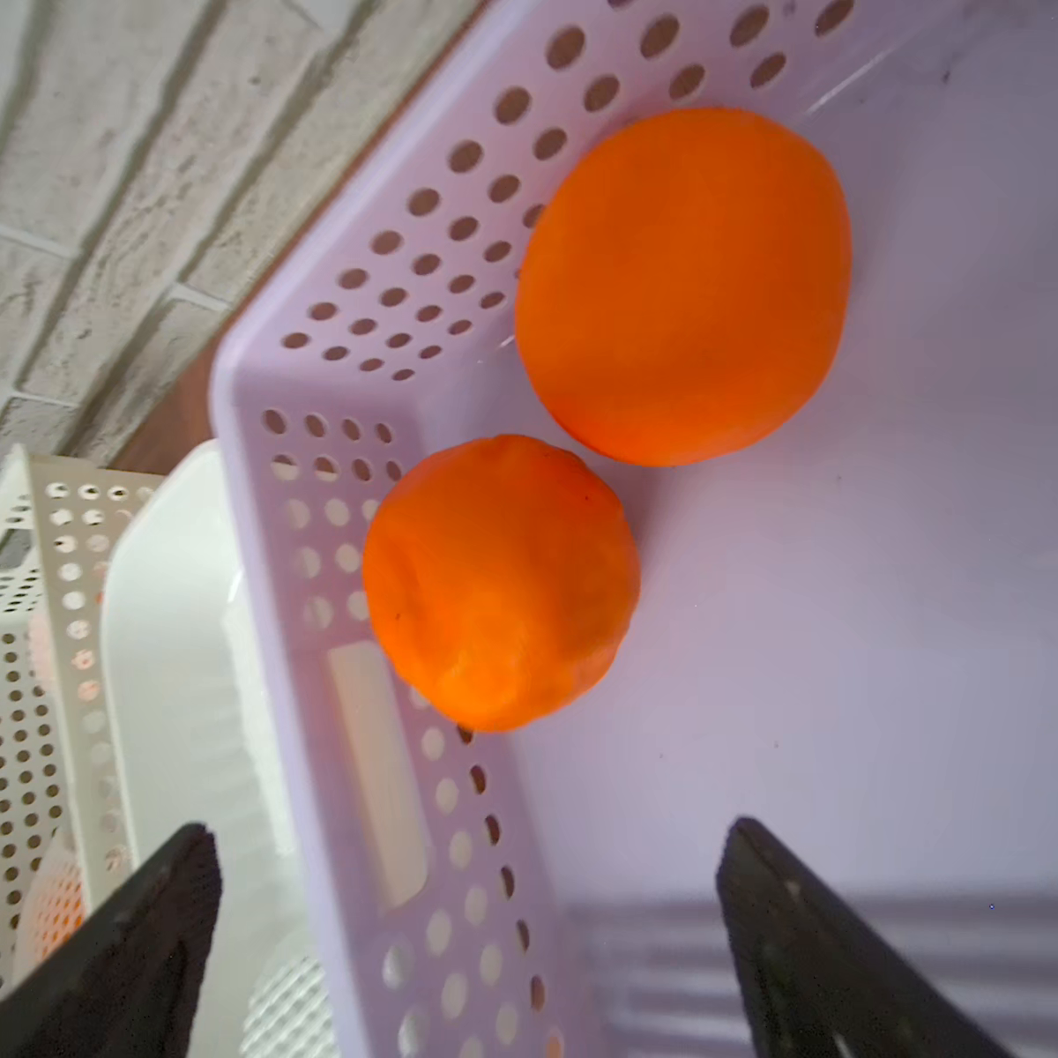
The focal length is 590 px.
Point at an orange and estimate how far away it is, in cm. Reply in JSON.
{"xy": [680, 306], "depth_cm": 12.3}
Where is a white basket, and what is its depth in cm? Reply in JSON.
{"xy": [27, 736], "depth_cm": 45.8}
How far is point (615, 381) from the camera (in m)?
0.131
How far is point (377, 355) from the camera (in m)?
0.197
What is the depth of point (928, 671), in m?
0.138
